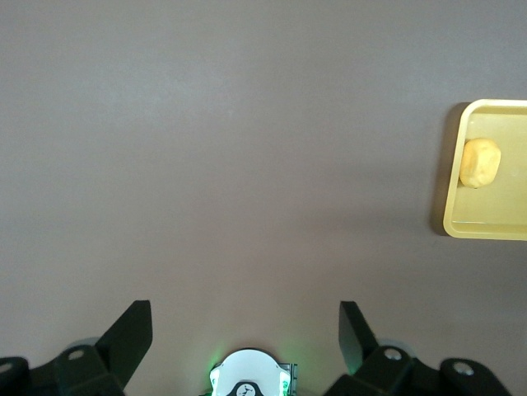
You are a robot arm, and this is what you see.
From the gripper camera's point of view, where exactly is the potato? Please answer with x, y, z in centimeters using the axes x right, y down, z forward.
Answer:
40.3, -9.0, 58.9
